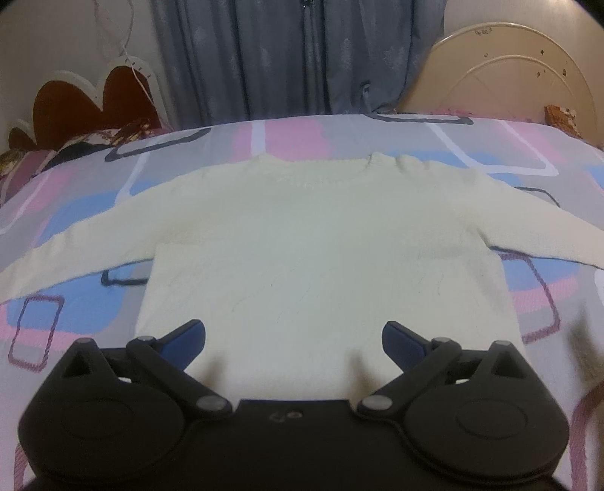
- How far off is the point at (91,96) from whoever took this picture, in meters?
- 1.070 m.
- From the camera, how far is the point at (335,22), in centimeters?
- 90.0 cm.
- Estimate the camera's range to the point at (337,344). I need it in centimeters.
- 21.5 cm.
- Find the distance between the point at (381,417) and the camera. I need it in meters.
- 0.055 m.
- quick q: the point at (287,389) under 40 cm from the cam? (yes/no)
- Yes.
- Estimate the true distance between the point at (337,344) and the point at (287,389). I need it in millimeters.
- 53 mm.
